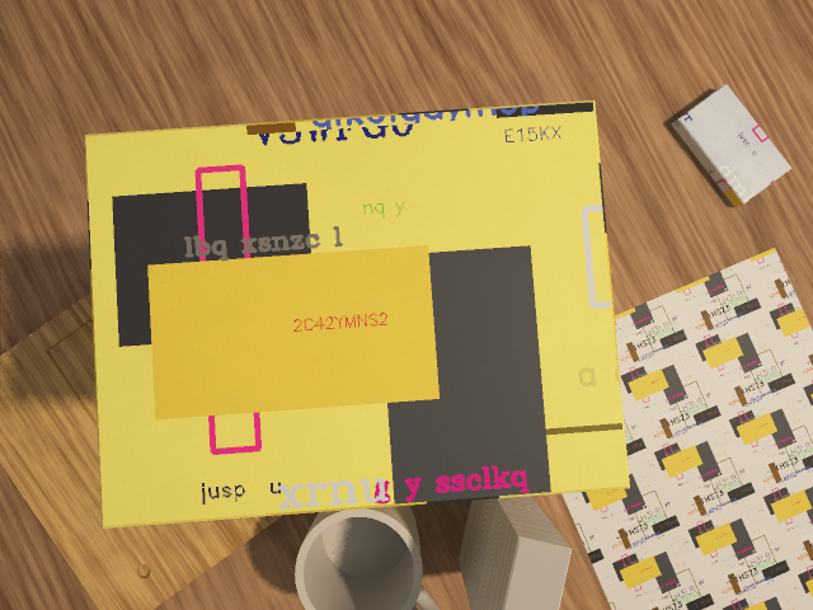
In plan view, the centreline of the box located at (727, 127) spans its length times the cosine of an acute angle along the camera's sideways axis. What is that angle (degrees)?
54°.
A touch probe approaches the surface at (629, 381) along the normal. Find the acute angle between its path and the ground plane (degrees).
90°.
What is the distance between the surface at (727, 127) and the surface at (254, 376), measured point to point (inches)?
15.4 inches.
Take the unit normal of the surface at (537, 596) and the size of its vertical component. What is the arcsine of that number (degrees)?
90°.
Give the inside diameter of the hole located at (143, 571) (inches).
0.4 inches.
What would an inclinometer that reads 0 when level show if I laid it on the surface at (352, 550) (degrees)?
0°.
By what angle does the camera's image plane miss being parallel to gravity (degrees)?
87°.
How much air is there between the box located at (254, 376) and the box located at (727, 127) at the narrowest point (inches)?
6.8 inches.
